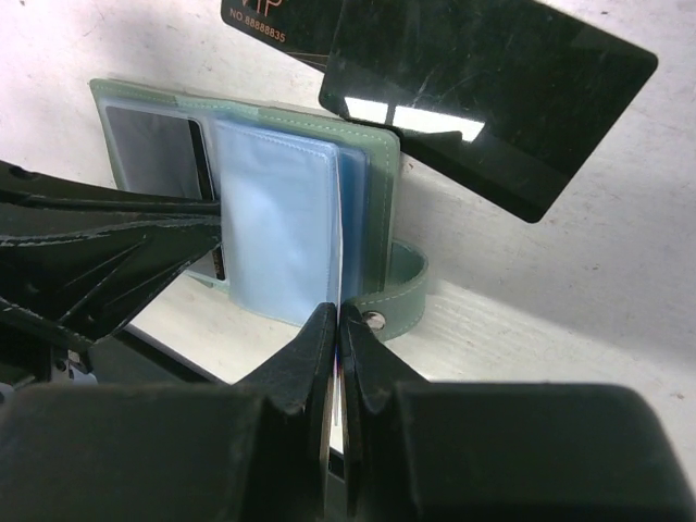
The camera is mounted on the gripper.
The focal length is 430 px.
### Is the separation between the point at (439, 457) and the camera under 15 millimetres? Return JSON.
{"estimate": false}

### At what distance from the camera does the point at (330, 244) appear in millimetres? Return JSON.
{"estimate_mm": 166}

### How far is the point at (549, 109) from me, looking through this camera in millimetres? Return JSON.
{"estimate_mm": 117}

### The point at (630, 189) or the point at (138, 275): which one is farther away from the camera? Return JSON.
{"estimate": "point at (138, 275)"}

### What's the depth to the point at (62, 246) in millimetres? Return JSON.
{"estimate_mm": 162}

